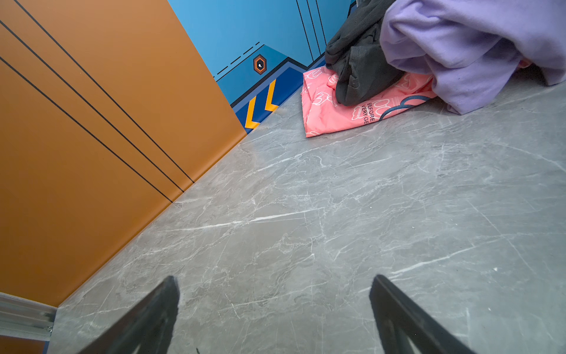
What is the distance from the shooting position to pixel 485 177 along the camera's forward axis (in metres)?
0.237

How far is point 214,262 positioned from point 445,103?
46.1 centimetres

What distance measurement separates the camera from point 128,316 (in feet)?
0.219

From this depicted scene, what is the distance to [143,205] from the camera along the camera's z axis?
495 millimetres

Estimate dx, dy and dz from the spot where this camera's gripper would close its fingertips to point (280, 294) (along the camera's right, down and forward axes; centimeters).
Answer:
(0.6, 9.2, 15.7)

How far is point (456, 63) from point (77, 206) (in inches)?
27.95

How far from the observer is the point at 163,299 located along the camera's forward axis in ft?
0.257

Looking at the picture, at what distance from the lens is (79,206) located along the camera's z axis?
0.421 metres

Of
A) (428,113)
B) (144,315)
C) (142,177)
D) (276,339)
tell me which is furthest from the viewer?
(142,177)

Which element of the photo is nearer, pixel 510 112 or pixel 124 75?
pixel 510 112

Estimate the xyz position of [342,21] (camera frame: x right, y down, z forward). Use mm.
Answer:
(228, -487, 680)

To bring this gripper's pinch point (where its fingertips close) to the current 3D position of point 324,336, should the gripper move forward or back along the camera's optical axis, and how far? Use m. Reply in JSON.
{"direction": "forward", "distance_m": 0.112}

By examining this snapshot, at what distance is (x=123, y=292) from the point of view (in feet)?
1.206

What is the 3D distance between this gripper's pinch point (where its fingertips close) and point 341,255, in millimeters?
183

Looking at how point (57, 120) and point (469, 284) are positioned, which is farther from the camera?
point (57, 120)

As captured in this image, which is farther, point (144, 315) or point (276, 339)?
point (276, 339)

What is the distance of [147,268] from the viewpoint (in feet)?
1.257

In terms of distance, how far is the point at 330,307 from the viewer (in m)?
0.221

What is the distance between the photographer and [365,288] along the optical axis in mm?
218

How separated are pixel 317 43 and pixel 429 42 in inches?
18.25

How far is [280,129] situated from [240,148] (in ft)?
0.379

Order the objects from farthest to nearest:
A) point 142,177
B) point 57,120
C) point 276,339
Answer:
point 142,177, point 57,120, point 276,339

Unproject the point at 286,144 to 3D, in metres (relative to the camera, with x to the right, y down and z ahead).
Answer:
(0.023, -0.060, 0.449)

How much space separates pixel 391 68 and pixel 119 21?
1.651ft

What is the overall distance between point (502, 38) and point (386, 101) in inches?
5.76

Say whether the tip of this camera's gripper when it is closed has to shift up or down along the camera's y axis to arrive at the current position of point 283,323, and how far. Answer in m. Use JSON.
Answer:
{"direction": "down", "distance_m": 0.111}

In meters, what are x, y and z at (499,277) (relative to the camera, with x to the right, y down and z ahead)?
(0.204, 0.089, 0.181)
